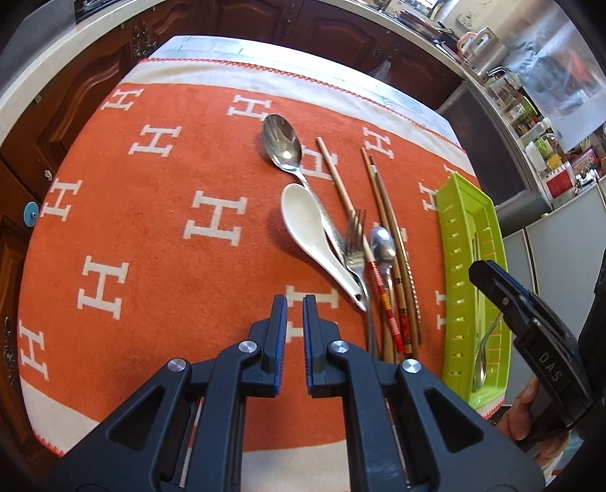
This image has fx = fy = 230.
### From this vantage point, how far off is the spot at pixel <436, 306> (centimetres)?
22.3 centimetres

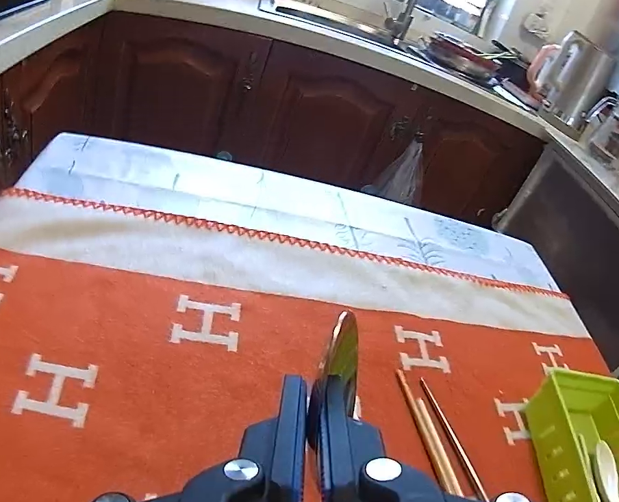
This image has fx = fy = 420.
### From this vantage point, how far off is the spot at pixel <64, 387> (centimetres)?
21.1 centimetres

